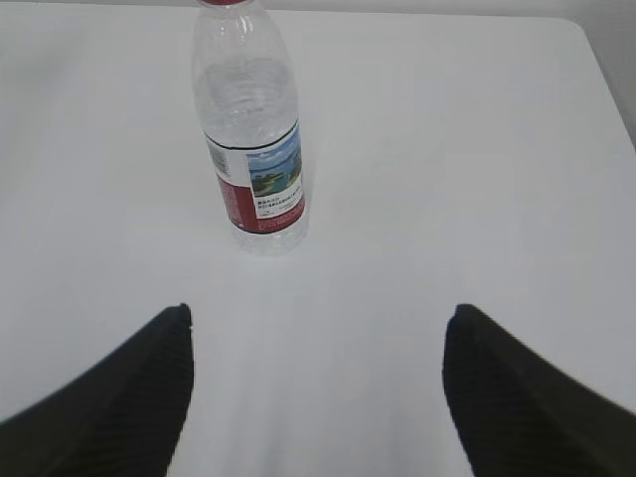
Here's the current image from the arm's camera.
You point straight at the bottle after moving 3.6 centimetres to the left and 0.2 centimetres up.
The bottle lies ahead of the gripper tips, along the gripper axis, by 18.8 centimetres.
